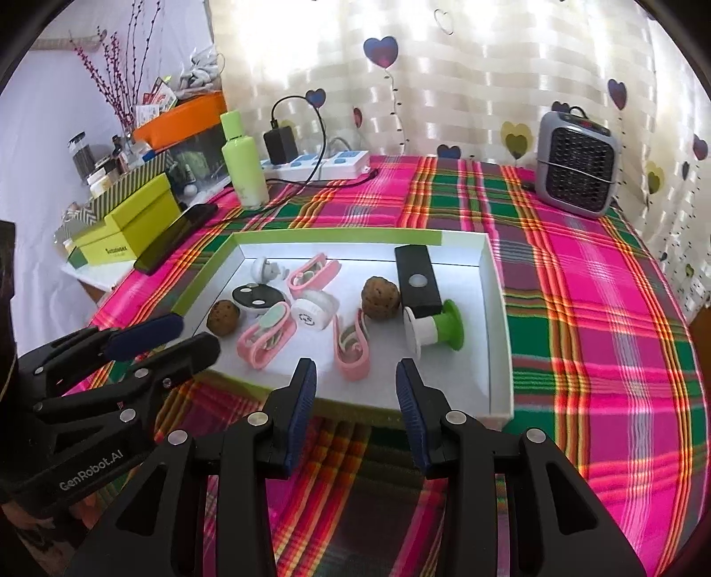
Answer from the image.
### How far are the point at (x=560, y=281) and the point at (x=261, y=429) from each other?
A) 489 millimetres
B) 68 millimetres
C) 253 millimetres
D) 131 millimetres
C) 253 millimetres

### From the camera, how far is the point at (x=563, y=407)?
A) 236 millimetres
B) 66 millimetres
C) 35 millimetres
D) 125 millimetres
D) 125 millimetres

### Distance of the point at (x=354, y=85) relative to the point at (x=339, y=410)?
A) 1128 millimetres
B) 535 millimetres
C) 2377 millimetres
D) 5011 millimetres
B) 535 millimetres

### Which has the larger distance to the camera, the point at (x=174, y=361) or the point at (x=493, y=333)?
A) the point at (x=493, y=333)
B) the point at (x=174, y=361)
A) the point at (x=493, y=333)

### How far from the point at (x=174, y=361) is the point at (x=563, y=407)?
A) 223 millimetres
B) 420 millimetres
A) 223 millimetres

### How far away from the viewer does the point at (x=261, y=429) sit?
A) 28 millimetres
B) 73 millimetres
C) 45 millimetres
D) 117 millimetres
B) 73 millimetres

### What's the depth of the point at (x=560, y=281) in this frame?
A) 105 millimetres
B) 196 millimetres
B) 196 millimetres

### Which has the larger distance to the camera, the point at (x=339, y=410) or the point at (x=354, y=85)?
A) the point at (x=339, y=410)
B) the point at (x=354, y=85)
B) the point at (x=354, y=85)

